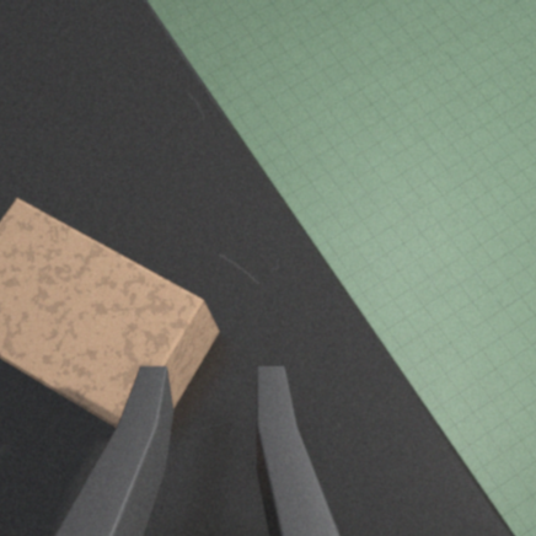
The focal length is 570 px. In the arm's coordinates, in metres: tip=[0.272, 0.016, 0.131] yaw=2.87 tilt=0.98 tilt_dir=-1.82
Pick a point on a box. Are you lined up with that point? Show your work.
Box: at (75, 312)
Spot straight below the gripper: (234, 409)
Offset right in the picture ≈ -0.042 m
Offset up in the picture ≈ 0.024 m
Picture right, in the arm's axes = (cos(yaw), sin(yaw)) = (cos(2.87), sin(2.87)) = (-0.963, 0.268)
Picture up, in the arm's axes = (-sin(yaw), cos(yaw)) = (-0.268, -0.963)
Move = offset right * picture right + offset up * picture up = -0.042 * (-0.963, 0.268) + 0.024 * (-0.268, -0.963) = (0.034, -0.034) m
New position = tip + move = (0.272, 0.016) + (0.034, -0.034) = (0.306, -0.018) m
Distance to move = sqrt(0.034^2 + (-0.034)^2) = 0.048 m
Lined up (within 0.02 m)? 0.048 >= 0.02, so no
